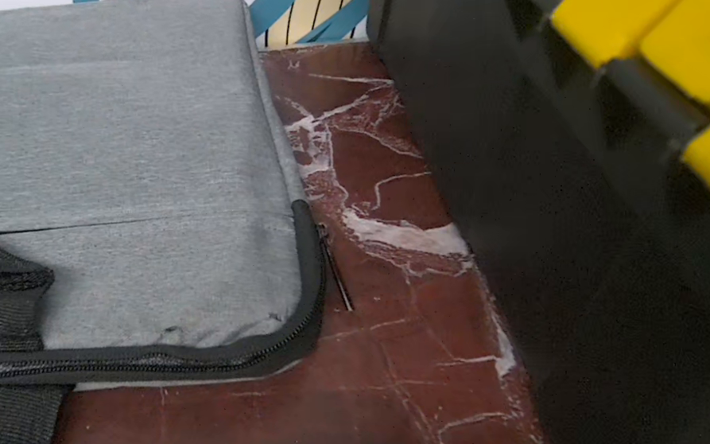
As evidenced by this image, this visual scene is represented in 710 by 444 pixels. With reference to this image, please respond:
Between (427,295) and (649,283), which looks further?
(427,295)

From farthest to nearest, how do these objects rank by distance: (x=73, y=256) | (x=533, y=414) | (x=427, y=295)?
(x=427, y=295), (x=533, y=414), (x=73, y=256)

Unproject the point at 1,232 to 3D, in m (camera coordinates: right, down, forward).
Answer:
(-0.162, 0.005, 0.216)

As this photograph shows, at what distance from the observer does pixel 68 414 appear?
7.56 inches

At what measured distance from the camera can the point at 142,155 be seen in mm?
261

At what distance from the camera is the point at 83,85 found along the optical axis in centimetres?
29.6

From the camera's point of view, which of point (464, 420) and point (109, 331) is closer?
point (109, 331)

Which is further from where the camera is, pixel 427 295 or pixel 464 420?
pixel 427 295

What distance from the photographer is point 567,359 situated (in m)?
0.212

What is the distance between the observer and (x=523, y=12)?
19.1 cm

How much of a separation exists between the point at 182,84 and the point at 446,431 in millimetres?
219

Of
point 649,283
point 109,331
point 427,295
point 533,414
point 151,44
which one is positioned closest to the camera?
point 649,283

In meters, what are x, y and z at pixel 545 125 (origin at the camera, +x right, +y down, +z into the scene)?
(0.058, -0.029, 0.204)

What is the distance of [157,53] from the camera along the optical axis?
331 mm

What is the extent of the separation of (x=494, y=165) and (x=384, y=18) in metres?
0.176

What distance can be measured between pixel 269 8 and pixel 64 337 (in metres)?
0.326

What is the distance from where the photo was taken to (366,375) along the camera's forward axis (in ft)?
0.764

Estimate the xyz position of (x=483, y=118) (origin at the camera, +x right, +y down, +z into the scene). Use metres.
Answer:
(0.048, -0.040, 0.252)

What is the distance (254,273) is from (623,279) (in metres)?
0.120

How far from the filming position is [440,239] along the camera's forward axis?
294 millimetres

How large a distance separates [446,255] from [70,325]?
181 mm

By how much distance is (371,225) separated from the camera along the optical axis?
0.295m

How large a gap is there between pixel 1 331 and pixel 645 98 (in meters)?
0.201
